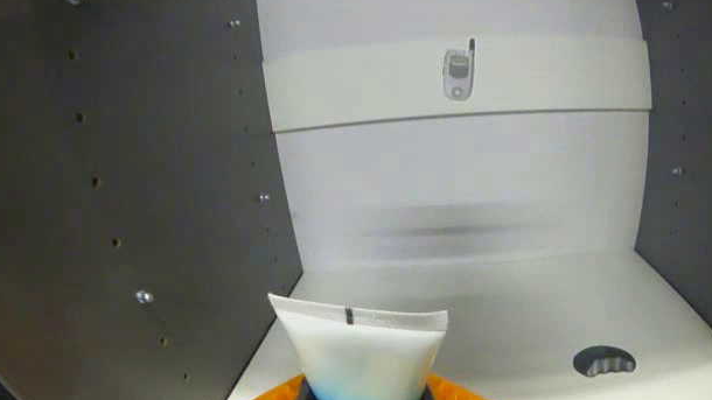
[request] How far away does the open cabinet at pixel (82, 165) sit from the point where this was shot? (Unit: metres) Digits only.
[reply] 0.13
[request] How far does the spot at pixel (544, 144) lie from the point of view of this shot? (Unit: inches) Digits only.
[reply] 11
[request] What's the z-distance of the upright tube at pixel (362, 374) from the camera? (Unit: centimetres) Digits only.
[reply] 10
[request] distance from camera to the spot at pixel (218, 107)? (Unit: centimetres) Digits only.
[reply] 24
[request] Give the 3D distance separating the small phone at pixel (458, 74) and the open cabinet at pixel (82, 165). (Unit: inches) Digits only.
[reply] 10
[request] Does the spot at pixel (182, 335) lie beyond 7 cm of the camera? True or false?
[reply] True.
